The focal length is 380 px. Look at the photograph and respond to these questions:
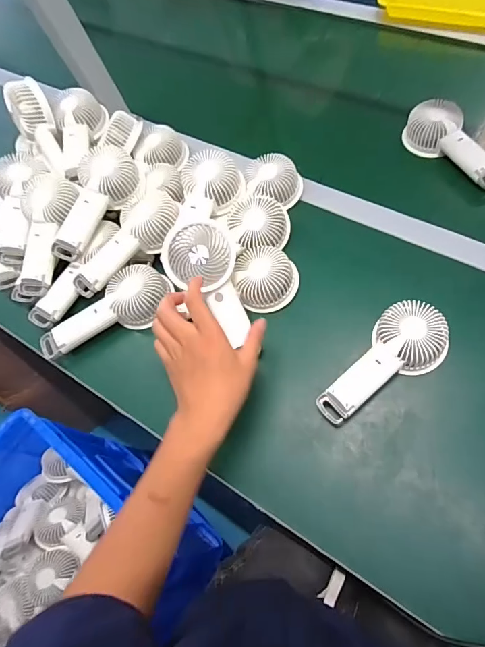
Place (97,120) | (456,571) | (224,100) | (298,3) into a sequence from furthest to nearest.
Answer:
(224,100)
(298,3)
(97,120)
(456,571)

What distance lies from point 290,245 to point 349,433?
28.6 centimetres

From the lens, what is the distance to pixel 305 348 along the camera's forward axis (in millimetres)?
544

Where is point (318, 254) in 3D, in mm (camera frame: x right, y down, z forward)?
(119, -98, 552)

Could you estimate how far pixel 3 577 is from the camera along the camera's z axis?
746 millimetres

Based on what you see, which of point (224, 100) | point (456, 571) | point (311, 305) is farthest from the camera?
point (224, 100)

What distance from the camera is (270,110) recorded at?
41.29 inches

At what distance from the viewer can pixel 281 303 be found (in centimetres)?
50.5

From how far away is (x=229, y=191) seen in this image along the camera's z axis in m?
0.57

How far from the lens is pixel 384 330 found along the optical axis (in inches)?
16.79

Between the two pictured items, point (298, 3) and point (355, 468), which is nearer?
point (355, 468)

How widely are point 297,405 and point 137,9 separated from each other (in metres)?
1.33

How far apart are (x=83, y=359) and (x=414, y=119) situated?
60.5cm

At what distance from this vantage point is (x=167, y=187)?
60.8 centimetres

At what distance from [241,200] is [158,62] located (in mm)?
593

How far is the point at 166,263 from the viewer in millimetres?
495

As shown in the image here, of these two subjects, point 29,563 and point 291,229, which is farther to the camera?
point 29,563

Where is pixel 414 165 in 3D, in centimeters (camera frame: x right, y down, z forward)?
(29.1, -25.9, 60.5)

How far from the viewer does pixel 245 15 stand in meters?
0.93

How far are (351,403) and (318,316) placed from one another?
0.558 ft

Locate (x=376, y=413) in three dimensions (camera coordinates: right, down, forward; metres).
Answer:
(0.161, 0.108, 0.421)

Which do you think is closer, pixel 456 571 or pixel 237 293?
pixel 456 571

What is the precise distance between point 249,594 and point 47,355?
1.295 ft
